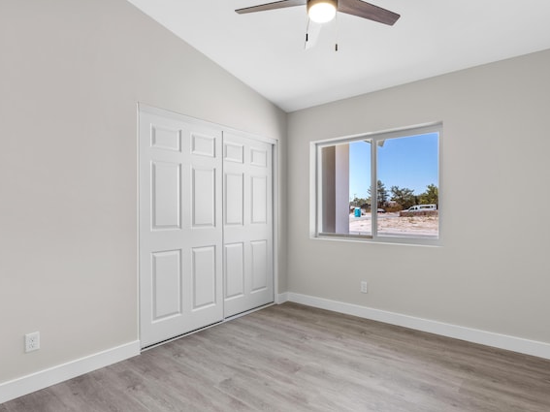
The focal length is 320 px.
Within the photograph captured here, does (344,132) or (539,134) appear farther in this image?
(344,132)

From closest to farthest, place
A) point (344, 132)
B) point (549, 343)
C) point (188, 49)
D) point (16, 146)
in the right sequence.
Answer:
point (16, 146)
point (549, 343)
point (188, 49)
point (344, 132)

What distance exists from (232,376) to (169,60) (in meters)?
2.70

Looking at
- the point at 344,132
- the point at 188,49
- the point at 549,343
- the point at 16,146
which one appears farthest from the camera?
the point at 344,132

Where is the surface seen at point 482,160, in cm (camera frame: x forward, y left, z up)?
(283, -185, 41)

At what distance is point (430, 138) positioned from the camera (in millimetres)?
3246

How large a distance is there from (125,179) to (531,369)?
345 centimetres

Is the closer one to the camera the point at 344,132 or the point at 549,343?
the point at 549,343

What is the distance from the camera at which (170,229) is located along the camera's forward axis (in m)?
3.00

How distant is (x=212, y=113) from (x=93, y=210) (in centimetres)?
150

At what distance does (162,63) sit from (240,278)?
2.34 meters

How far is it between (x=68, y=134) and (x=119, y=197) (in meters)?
0.57

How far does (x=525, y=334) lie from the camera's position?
8.64 ft

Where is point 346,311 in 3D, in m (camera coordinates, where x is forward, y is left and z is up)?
(3.69, -0.83, -1.21)

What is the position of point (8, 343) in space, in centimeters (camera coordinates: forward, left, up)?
(209, 170, -88)

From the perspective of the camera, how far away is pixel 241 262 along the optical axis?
12.3 ft

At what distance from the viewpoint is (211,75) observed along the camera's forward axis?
3328mm

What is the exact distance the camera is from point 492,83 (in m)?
2.78

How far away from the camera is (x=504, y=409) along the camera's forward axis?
190 centimetres

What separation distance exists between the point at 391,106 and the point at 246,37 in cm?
161

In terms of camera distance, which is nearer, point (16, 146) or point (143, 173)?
point (16, 146)

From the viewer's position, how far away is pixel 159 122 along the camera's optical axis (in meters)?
2.92

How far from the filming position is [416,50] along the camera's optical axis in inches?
109
